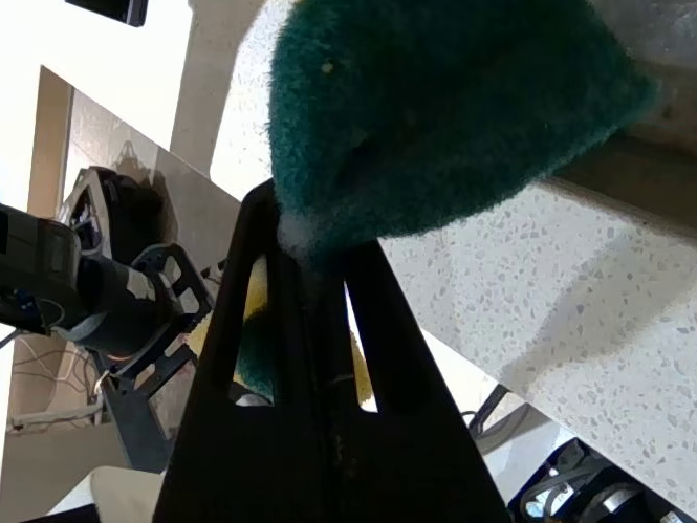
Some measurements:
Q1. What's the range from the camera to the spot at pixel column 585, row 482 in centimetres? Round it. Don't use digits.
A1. One hundred four centimetres

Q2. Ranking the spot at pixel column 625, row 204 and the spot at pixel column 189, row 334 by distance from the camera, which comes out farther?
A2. The spot at pixel column 189, row 334

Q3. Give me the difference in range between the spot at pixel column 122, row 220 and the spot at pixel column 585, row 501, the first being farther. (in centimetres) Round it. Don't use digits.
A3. One hundred thirty-one centimetres

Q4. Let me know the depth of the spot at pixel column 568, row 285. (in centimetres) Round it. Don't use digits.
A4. Thirty-two centimetres

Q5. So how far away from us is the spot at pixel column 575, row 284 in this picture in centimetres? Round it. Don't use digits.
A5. Thirty-two centimetres

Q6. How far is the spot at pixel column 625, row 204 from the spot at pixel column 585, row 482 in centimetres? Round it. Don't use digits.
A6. Eighty-three centimetres

